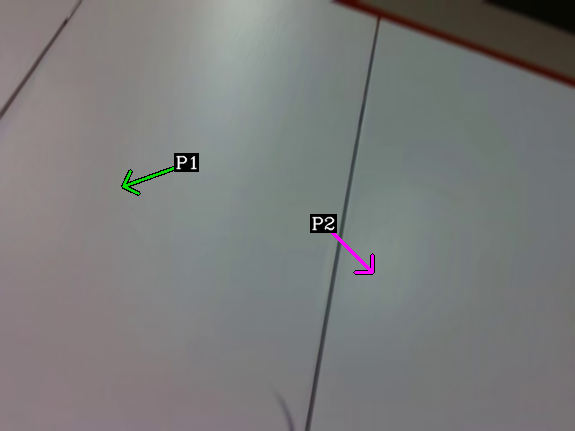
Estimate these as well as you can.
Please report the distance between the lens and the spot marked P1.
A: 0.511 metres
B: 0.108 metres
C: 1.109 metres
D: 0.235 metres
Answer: A: 0.511 metres
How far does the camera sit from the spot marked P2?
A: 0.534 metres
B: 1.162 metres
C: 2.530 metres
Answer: A: 0.534 metres
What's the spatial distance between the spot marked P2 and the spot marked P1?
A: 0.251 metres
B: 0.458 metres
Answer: A: 0.251 metres
